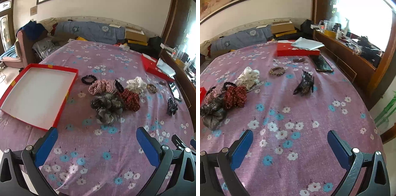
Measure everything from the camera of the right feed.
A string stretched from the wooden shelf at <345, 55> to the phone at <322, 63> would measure 24.9 cm.
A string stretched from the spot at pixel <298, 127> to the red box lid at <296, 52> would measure 40.1 cm.
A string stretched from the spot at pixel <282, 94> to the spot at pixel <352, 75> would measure 47.4 cm.
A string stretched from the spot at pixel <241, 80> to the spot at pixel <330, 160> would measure 35.0 cm.
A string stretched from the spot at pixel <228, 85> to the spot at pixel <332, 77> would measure 42.7 cm.
